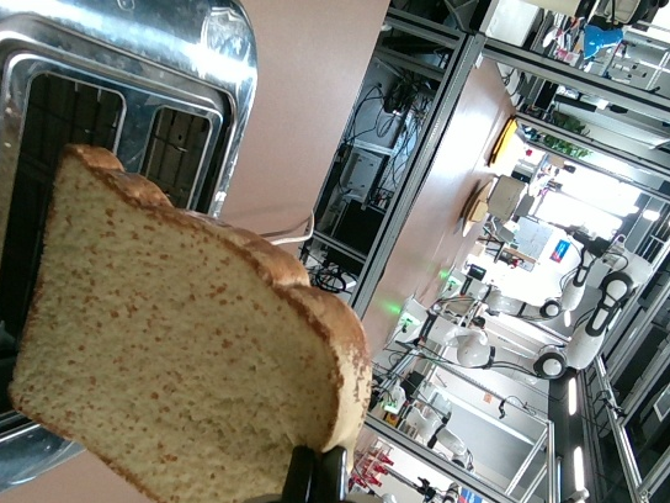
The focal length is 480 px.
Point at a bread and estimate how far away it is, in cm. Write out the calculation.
Pixel: (181, 370)
Edges: (38, 275), (353, 451)
Apparent size = √((353 − 38)² + (451 − 275)²) = 361 px
True size ≈ 13.4 cm
Distance from the camera = focal length × true size / apparent size = 480 × 13.4 / 361 = 17.8 cm
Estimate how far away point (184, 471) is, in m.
0.17
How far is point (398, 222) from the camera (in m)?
1.41
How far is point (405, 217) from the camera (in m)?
1.41
